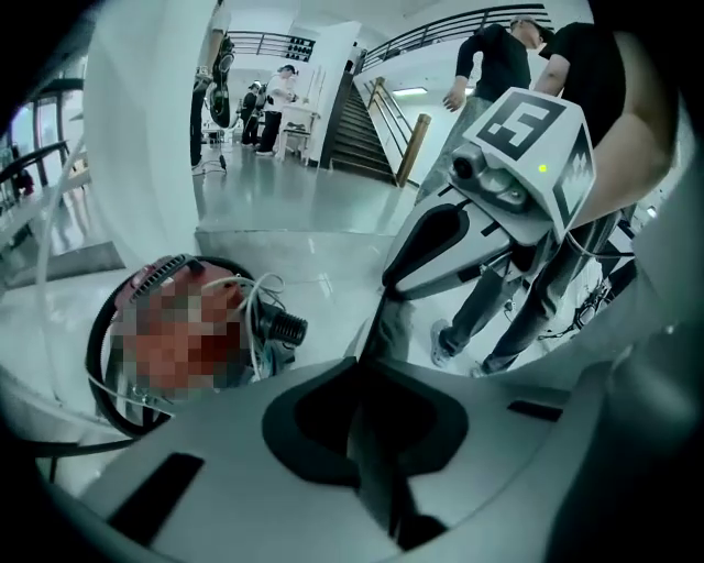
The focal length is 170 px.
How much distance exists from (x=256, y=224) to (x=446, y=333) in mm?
945

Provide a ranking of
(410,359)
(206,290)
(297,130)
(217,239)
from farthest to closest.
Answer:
(297,130)
(410,359)
(217,239)
(206,290)

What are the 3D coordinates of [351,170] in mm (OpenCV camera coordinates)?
(-39, -1546, 2109)

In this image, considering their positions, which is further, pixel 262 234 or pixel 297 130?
pixel 297 130

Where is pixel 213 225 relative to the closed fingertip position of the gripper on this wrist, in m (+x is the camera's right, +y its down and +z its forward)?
(-0.552, -0.264, 0.407)

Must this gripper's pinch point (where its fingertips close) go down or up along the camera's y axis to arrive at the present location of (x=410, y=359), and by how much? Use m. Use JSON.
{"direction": "down", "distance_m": 0.305}

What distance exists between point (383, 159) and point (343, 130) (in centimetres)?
82.5

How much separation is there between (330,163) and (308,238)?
1815mm

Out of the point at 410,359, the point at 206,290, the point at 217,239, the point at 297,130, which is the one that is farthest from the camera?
the point at 297,130

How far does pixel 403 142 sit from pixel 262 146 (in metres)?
2.210

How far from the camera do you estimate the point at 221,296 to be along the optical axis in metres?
0.205

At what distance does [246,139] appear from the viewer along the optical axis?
1874mm

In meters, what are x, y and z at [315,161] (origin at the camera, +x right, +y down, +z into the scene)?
(-0.492, -1.503, 1.811)

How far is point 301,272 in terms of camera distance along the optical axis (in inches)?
29.47

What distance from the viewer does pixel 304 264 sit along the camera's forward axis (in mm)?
753

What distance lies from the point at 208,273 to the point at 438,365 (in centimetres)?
86.9

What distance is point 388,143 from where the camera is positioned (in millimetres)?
2455

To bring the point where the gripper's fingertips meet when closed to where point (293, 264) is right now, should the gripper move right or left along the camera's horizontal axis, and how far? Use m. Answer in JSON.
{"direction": "left", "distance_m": 0.286}

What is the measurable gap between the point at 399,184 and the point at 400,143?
764 millimetres

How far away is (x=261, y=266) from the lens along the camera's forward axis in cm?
66.8

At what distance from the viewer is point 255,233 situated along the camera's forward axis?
0.569 metres

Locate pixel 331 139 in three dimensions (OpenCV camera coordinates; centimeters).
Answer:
(-27.8, -174.3, 168.4)

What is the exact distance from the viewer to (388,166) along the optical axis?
2506mm

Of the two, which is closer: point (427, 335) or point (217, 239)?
point (217, 239)

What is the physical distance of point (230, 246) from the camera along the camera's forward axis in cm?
55.7

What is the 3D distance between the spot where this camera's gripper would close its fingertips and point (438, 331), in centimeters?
84.6

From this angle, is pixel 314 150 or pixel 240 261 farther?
pixel 314 150
